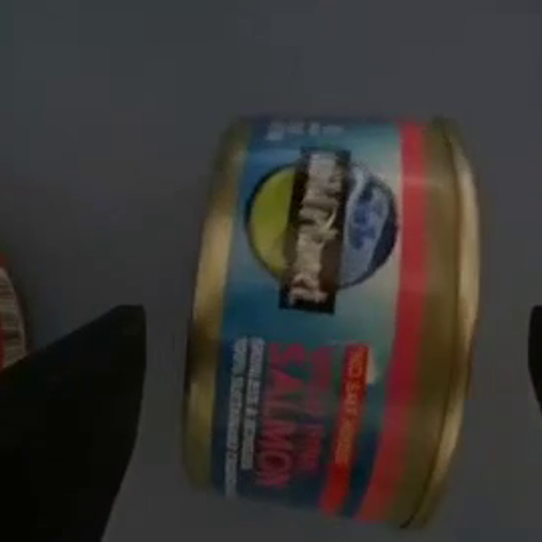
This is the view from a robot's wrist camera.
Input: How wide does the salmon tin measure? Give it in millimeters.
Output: 44 millimeters.
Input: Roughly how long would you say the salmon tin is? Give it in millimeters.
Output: 69 millimeters.
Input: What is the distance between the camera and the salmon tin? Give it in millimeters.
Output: 101 millimeters.
